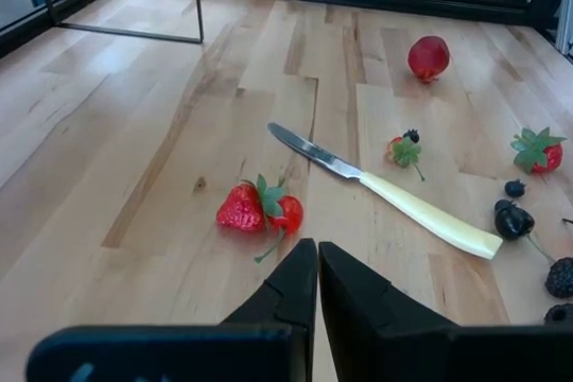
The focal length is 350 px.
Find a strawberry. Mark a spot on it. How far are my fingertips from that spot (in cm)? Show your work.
Where the fingertips would meet: pixel (318, 254), depth ≈ 11.0 cm
Strawberry: pixel (539, 146), depth ≈ 29.8 cm
Forward = object depth - fingertip depth = 29.8 - 11.0 = 18.8 cm
Right of the fingertips ≈ 21.2 cm
Down from the fingertips ≈ -6.1 cm
Distance = sqrt(forward^2 + right^2 + down^2) = sqrt(18.8^2 + 21.2^2 + (-6.1)^2) = 29.0 cm
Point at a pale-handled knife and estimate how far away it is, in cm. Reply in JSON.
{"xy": [470, 239], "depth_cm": 23.5}
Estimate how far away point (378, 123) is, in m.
0.347
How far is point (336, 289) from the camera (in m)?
0.082
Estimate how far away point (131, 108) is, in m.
0.334
